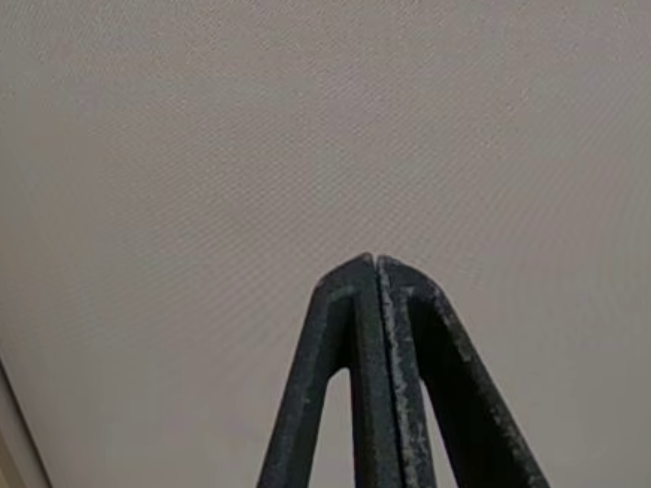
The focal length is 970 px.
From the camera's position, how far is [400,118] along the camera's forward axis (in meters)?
0.379

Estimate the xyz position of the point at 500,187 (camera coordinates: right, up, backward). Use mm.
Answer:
(71, 22, -407)

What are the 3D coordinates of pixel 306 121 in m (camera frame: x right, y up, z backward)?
(-0.008, 0.046, -0.379)

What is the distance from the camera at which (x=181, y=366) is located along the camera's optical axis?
19.67 inches

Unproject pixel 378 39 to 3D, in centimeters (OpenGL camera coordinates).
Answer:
(1.8, 7.2, -35.2)

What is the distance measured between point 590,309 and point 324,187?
0.500ft

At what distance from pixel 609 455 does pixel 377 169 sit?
27.5 cm

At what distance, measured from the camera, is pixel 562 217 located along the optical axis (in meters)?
0.421

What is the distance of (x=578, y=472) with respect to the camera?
58.6 cm

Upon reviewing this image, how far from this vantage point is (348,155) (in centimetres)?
39.3

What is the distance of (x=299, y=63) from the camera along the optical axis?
14.13 inches

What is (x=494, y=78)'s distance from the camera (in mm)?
365

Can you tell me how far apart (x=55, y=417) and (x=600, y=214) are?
315 millimetres

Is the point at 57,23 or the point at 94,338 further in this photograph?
the point at 94,338

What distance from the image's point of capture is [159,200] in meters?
0.410

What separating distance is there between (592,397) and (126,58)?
0.313m

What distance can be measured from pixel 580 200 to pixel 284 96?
0.444 ft

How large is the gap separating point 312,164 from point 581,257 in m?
0.133

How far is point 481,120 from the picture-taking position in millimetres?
380
